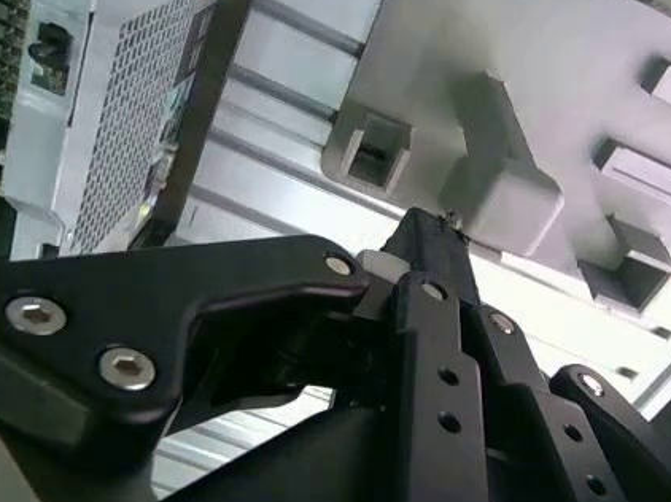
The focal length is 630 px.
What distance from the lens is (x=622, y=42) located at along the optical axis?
0.316 meters

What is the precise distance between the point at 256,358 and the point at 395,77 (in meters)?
0.263

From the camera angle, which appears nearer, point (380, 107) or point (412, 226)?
point (412, 226)

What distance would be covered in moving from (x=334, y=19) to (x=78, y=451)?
302mm

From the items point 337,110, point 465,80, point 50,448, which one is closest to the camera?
point 50,448

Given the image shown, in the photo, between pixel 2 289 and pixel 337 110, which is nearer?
pixel 2 289

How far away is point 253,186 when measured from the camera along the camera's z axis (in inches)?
15.21

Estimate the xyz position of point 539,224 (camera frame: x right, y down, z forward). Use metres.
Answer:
(0.073, -0.009, 0.221)

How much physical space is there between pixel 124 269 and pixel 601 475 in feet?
0.236

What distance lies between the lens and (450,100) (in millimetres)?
342

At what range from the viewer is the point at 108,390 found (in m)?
0.069

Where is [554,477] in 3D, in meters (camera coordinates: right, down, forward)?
(0.029, 0.030, 0.081)

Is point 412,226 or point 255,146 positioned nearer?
point 412,226

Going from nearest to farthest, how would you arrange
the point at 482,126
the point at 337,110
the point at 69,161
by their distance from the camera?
the point at 69,161, the point at 482,126, the point at 337,110

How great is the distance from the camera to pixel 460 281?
13.7 cm

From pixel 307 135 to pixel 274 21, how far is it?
0.064 m

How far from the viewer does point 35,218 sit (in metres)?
0.228

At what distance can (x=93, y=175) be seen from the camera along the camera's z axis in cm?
24.0

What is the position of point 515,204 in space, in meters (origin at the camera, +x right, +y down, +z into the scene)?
(0.064, -0.017, 0.218)

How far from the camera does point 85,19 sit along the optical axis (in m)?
0.180

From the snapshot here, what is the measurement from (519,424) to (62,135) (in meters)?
0.163

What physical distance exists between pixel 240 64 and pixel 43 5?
17.8cm

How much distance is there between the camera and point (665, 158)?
34.1 centimetres
